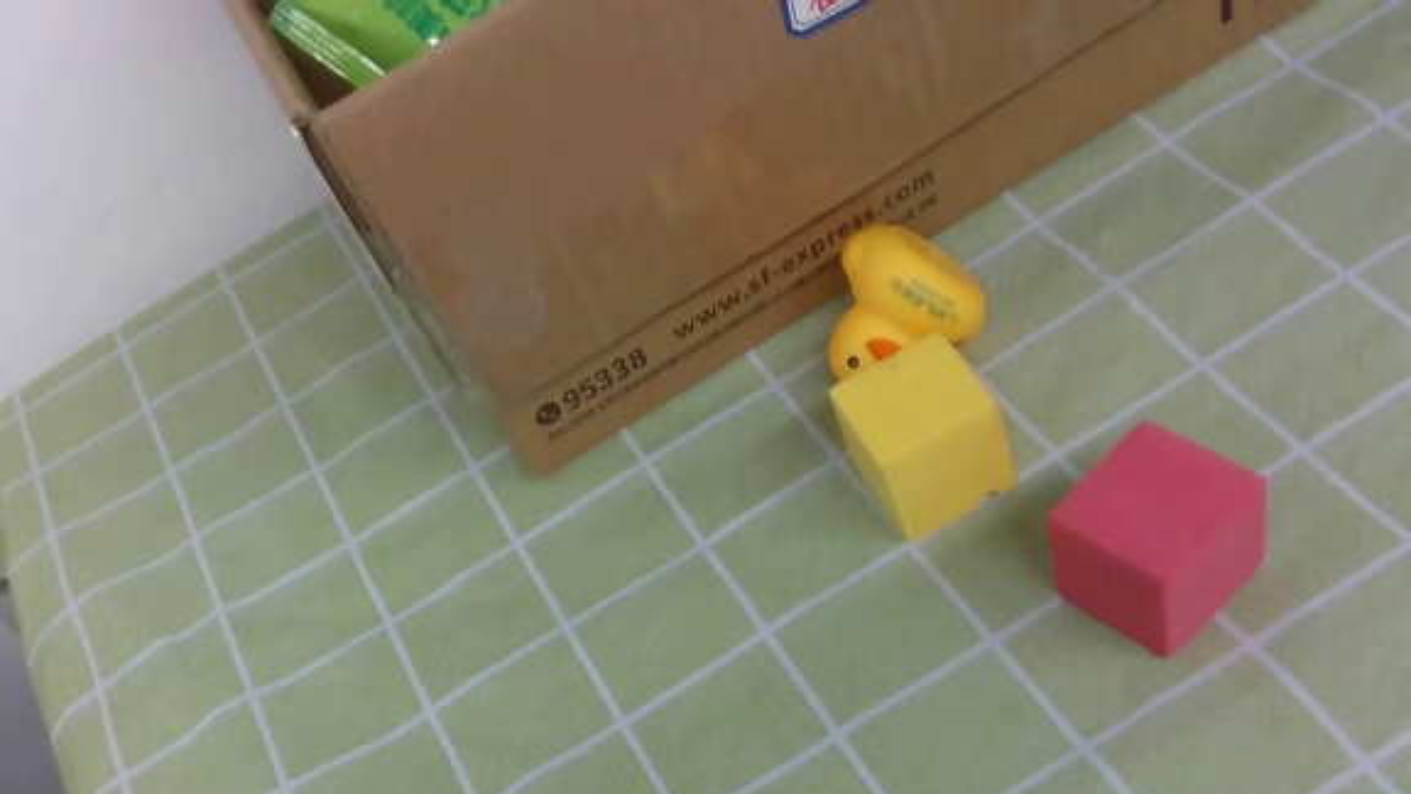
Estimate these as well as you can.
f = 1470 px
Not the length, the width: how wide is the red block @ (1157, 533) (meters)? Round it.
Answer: Around 0.05 meters
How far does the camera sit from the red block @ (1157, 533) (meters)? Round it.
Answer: Around 0.37 meters
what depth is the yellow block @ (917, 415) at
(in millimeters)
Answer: Around 417 millimeters
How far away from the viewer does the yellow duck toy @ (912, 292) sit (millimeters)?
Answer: Around 440 millimeters
